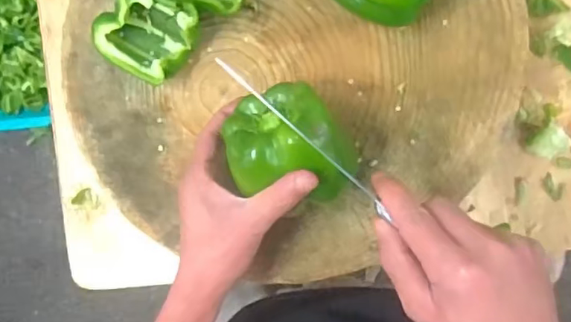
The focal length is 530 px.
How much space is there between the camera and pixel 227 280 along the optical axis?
40.4 cm

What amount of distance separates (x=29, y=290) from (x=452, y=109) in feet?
4.716

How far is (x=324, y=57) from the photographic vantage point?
1.622 feet

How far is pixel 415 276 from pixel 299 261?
0.161 m

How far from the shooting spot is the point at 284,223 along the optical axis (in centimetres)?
48.8

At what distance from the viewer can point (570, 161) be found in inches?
23.69

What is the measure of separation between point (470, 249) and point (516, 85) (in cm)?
20.2

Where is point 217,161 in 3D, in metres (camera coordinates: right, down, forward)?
(-0.058, 0.000, 0.440)

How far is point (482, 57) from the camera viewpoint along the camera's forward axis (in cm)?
47.4

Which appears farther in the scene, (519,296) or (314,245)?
(314,245)

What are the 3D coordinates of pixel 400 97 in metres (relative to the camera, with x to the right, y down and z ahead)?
(0.101, -0.057, 0.485)

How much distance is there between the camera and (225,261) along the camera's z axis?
0.401m

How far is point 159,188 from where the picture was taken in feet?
1.642

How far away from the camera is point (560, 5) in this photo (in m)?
0.605

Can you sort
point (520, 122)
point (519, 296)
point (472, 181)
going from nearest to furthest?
1. point (519, 296)
2. point (472, 181)
3. point (520, 122)

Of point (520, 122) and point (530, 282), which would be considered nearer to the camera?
point (530, 282)

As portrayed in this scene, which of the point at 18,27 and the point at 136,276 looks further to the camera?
the point at 18,27

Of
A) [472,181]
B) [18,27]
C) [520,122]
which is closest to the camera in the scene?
[472,181]

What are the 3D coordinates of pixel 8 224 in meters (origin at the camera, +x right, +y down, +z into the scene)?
(-0.798, 0.183, 1.485)

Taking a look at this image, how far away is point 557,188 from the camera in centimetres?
61.2

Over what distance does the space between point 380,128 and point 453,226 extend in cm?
16.4

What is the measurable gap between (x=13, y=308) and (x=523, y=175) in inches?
56.52

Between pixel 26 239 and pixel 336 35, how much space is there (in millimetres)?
1338
